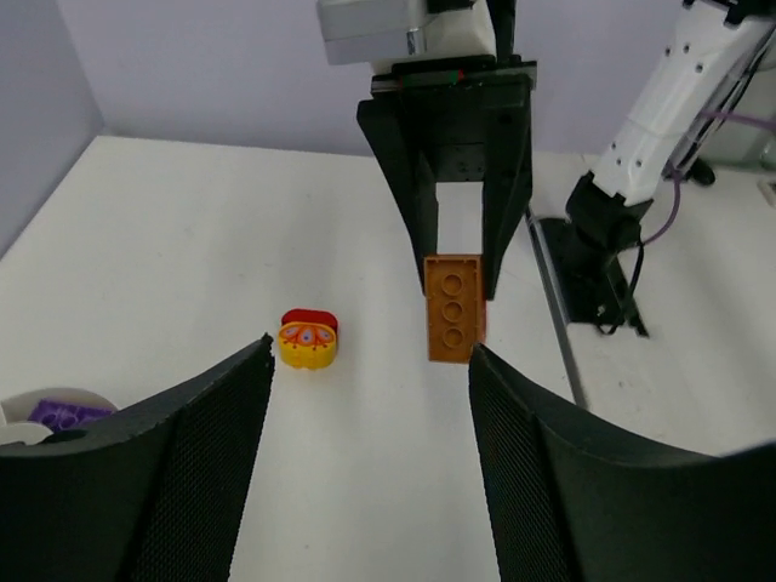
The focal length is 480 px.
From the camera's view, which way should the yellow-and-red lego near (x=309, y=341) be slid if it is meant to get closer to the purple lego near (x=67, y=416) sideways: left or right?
left

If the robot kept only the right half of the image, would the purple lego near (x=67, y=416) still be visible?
no

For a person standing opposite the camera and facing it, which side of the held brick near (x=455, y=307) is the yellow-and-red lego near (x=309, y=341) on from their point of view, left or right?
right

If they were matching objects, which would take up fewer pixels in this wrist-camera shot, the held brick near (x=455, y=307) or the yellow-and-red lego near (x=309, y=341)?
the yellow-and-red lego

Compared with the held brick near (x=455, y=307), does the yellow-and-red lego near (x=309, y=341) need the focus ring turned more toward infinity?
yes

